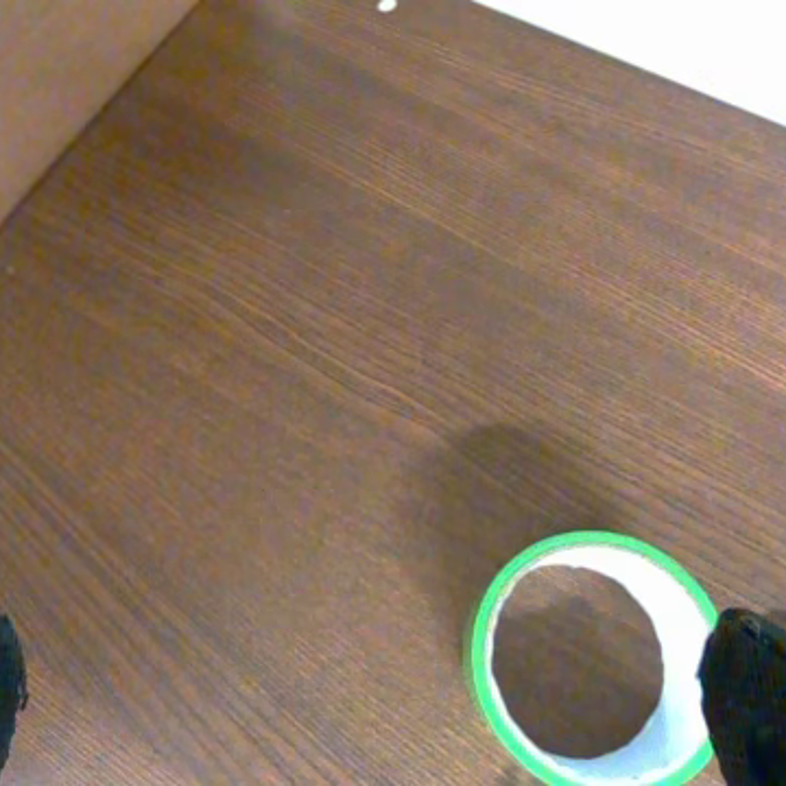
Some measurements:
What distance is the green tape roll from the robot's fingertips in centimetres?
21.0 cm.

